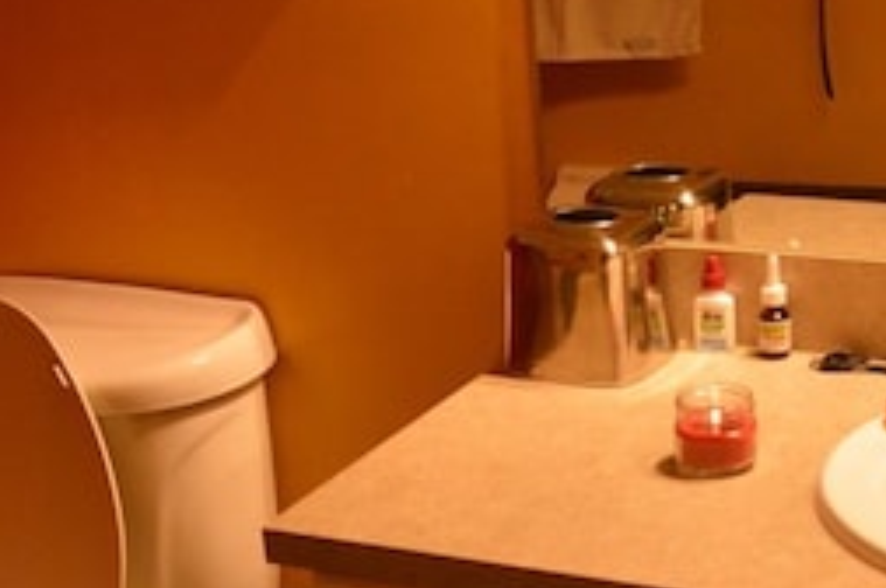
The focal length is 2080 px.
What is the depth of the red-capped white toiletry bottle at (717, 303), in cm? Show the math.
Edge pixels: (715, 253), (714, 352)
Actual size ≈ 9.6 cm
Size in the image = √((715 - 714)² + (352 - 253)²) = 99 px
Depth = focal length · actual size / size in the image = 2080 · 9.6 / 99 = 201.7 cm
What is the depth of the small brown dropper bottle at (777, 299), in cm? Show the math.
Edge pixels: (774, 253), (774, 359)
Actual size ≈ 10.1 cm
Size in the image = 359 - 253 = 106 px
Depth = focal length · actual size / size in the image = 2080 · 10.1 / 106 = 198.2 cm
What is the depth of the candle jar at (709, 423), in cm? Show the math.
Edge pixels: (713, 379), (713, 478)
Actual size ≈ 8.3 cm
Size in the image = 478 - 379 = 99 px
Depth = focal length · actual size / size in the image = 2080 · 8.3 / 99 = 174.4 cm
